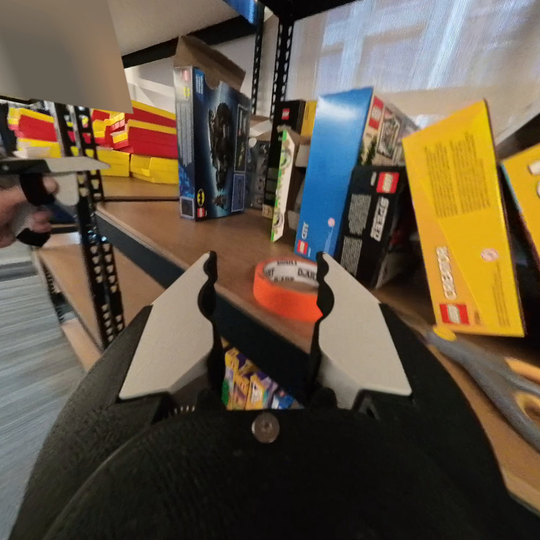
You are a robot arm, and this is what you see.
Input: Where along the depth axis is the spot at pixel (229, 378), counting from the camera? [m] Tell me briefly.
Output: 0.603 metres, roughly.
Input: Where along the depth axis is the spot at pixel (120, 220), counting from the camera? [m] Tell me briefly.
Output: 0.422 metres, roughly.
Input: Where along the depth axis is the spot at pixel (353, 123), counting from the camera? [m] Tell me briefly.
Output: 0.273 metres, roughly.
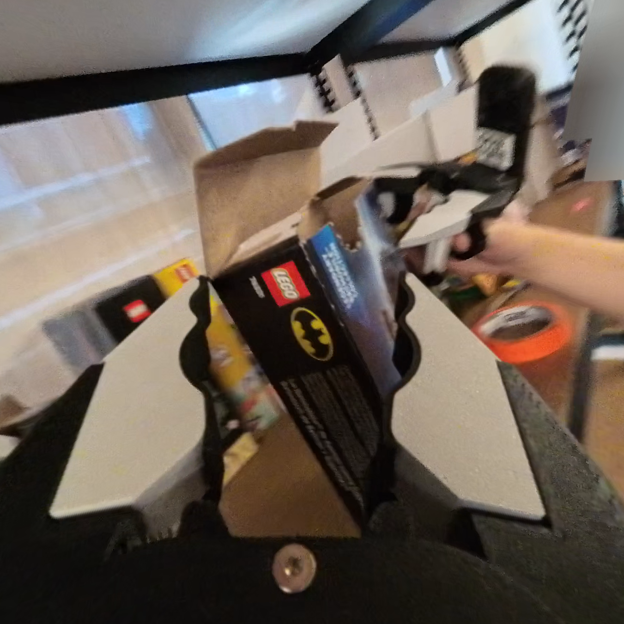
Input: Where along the depth axis is the spot at pixel (214, 1), counting from the camera? [m] Tell me briefly.
Output: 0.593 metres, roughly.
Input: Where along the depth axis is the spot at pixel (352, 440), counting from the camera? [m] Tell me briefly.
Output: 0.169 metres, roughly.
Input: Where along the depth axis is the spot at pixel (300, 187), counting from the camera? [m] Tell me briefly.
Output: 0.178 metres, roughly.
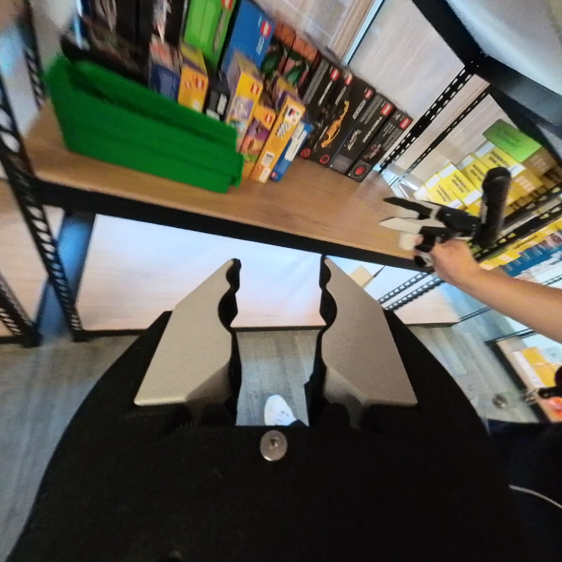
Input: Where along the depth axis is the spot at pixel (423, 292), counting from the camera? [m] Tell me briefly.
Output: 1.150 metres, roughly.
Input: Where along the depth axis is the spot at pixel (441, 388), counting from the camera? [m] Tell me briefly.
Output: 0.065 metres, roughly.
Input: Where along the depth axis is the spot at pixel (550, 147), counting from the camera? [m] Tell me briefly.
Output: 0.974 metres, roughly.
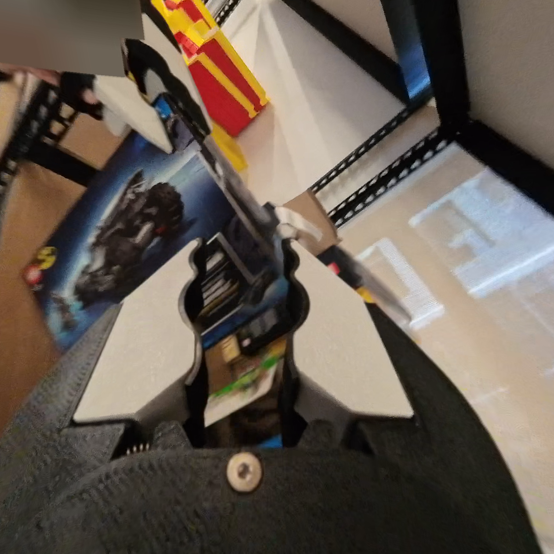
Input: Where along the depth axis is the spot at pixel (258, 357), counting from the camera? [m] Tell me briefly.
Output: 0.486 metres, roughly.
Input: Where along the depth axis is the spot at pixel (492, 113), counting from the camera? [m] Tell me briefly.
Output: 0.589 metres, roughly.
Input: Where along the depth axis is the spot at pixel (15, 381), counting from the camera? [m] Tell me briefly.
Output: 0.254 metres, roughly.
